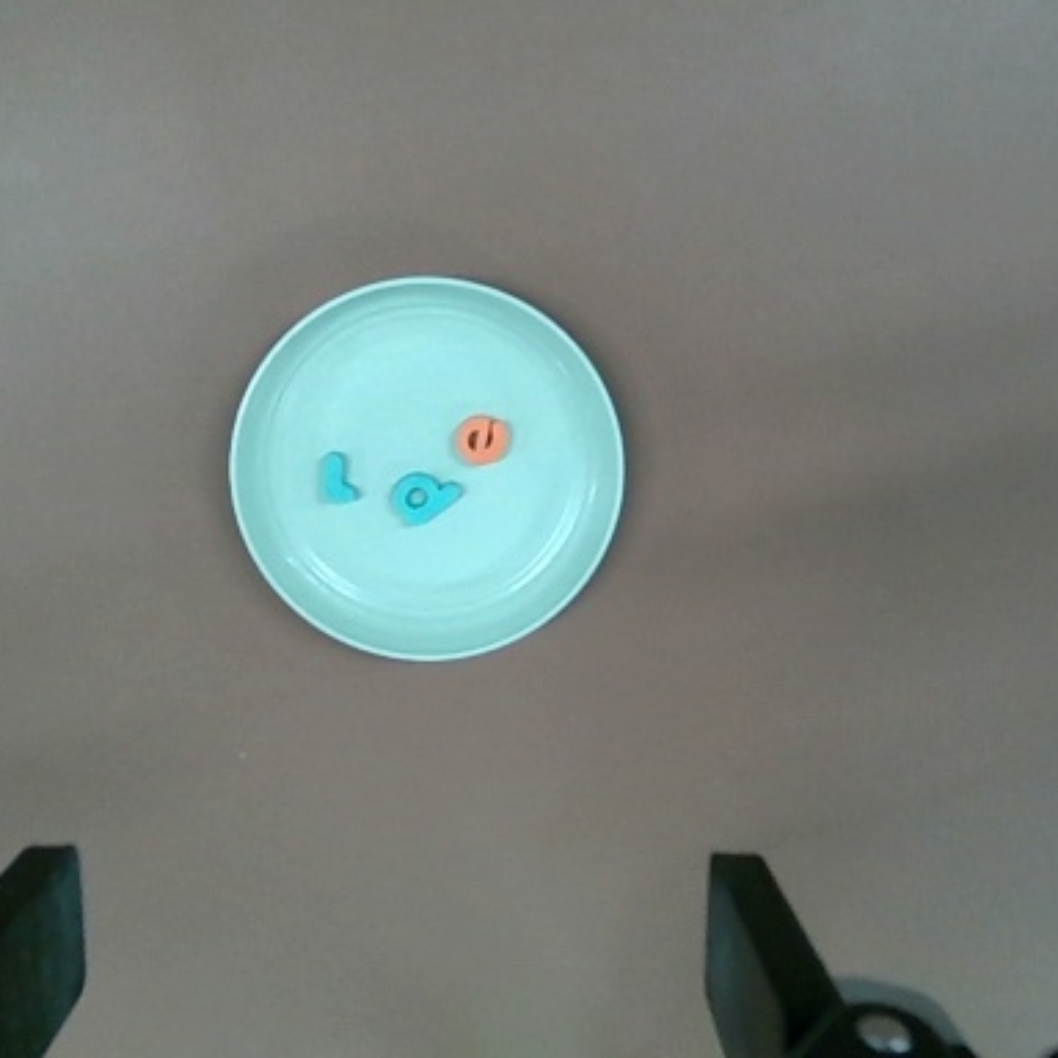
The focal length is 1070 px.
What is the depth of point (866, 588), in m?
0.586
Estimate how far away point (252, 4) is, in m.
0.508
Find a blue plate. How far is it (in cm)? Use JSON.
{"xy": [428, 436], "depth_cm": 55.7}
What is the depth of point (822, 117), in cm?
52.7
